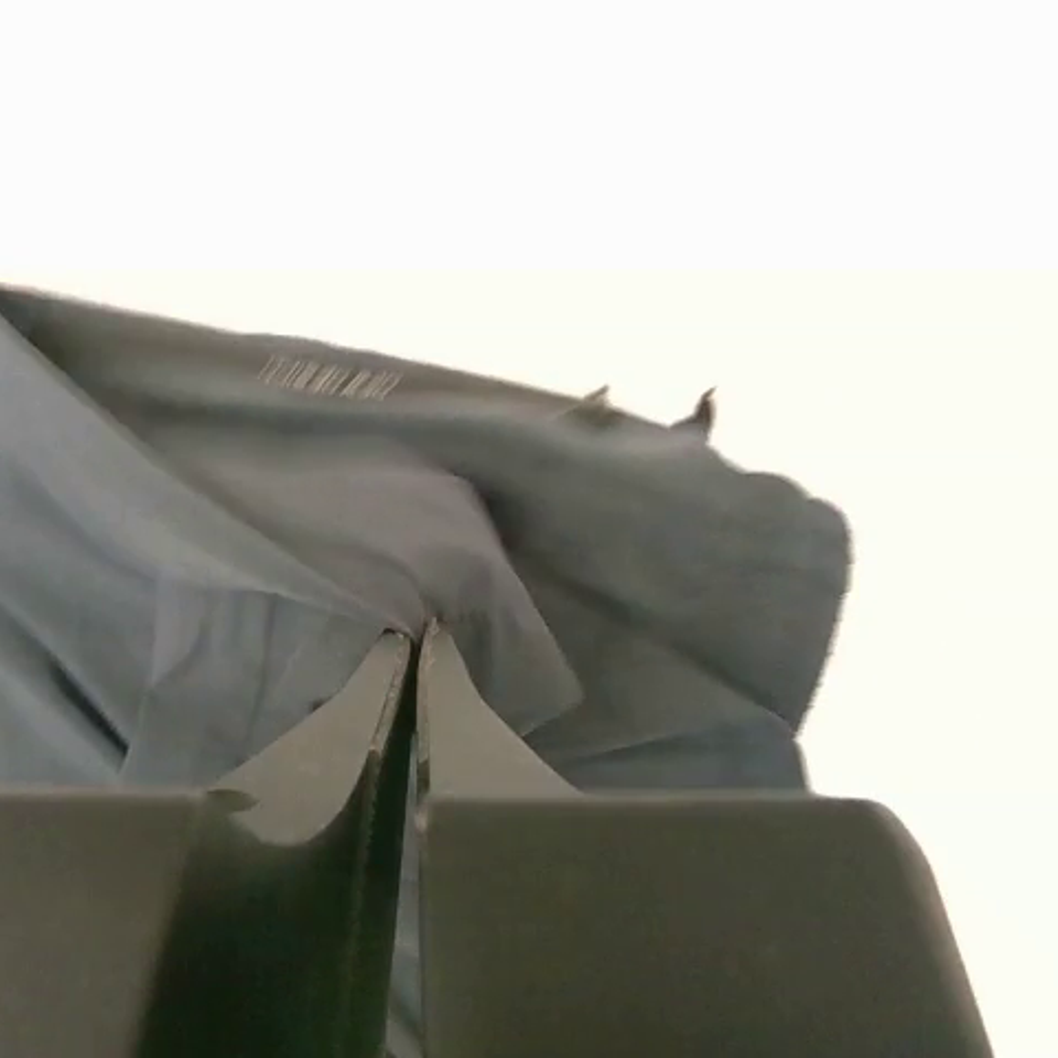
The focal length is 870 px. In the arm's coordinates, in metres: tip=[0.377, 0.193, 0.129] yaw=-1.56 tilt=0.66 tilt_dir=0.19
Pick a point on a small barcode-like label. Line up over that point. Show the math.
Small barcode-like label: pixel (327, 382)
Where the gripper would land: (470, 539)
Gap right in the image ≈ -0.046 m
Gap up in the image ≈ 0.037 m
Image right, in the arm's axes = (cos(yaw), sin(yaw)) = (cos(-1.56), sin(-1.56)) = (0.011, -1.000)
Image up, in the arm's axes = (-sin(yaw), cos(yaw)) = (1.000, 0.011)
Move = gap right × image right + gap up × image up = -0.046 × (0.011, -1.000) + 0.037 × (1.000, 0.011) = (0.036, 0.046) m
Target = tip + move = (0.377, 0.193) + (0.036, 0.046) = (0.413, 0.239) m
Length of the move = √(0.036² + 0.046²) = 0.058 m
Lined up to begin with (within 0.02 m)? 0.058 ≥ 0.02, so no
